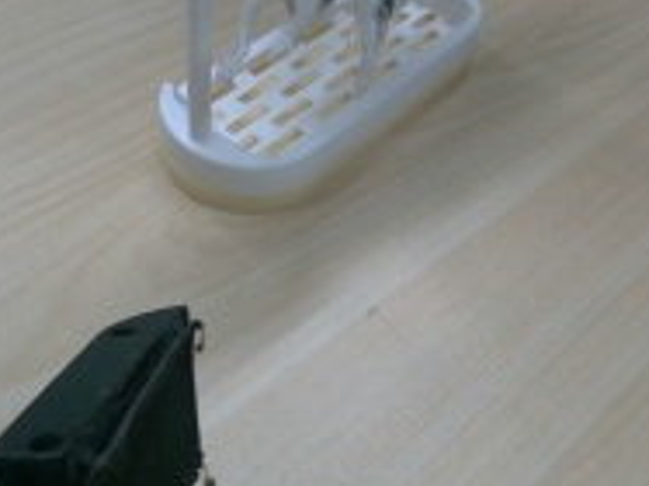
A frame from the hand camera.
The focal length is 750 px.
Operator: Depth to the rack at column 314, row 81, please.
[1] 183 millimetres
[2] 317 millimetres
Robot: 2
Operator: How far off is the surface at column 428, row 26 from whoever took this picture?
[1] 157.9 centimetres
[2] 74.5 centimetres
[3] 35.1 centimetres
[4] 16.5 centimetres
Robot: 3
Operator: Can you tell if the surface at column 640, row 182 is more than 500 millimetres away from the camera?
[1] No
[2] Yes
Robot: 1
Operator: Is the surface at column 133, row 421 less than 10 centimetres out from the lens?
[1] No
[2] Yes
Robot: 2
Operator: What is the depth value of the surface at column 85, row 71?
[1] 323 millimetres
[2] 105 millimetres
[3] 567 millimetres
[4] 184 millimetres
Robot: 1
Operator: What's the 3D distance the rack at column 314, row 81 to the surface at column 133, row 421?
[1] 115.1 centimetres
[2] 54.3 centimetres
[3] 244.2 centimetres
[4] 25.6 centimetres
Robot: 4
